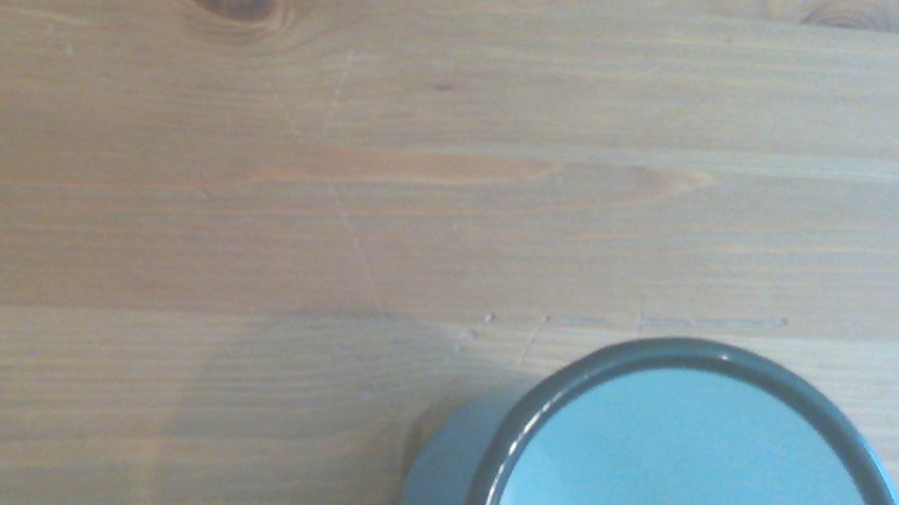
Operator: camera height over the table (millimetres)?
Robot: 271 mm.
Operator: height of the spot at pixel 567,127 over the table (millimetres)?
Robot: 0 mm.
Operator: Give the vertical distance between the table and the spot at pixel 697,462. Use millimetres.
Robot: 73 mm.
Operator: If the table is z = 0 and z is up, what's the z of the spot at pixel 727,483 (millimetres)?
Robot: 74 mm.
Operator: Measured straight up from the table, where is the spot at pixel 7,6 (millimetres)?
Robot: 0 mm.
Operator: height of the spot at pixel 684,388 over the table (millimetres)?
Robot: 78 mm.
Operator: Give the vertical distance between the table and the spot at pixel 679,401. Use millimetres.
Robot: 77 mm.
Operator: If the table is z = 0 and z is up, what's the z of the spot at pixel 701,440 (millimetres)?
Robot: 75 mm.
